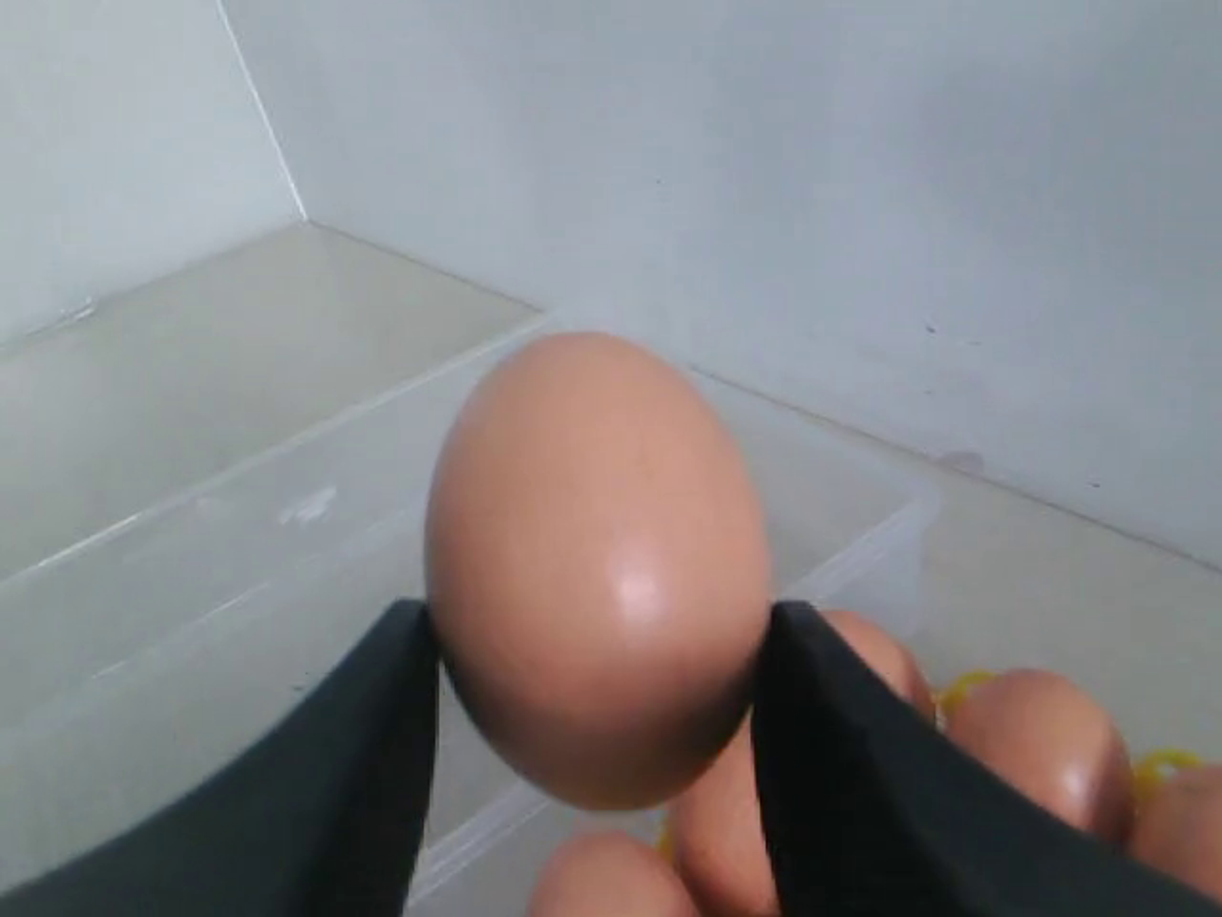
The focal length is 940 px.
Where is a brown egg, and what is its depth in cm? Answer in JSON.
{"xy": [600, 568], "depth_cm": 10.0}
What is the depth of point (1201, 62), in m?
0.26
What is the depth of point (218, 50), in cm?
92.0
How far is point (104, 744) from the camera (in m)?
0.38
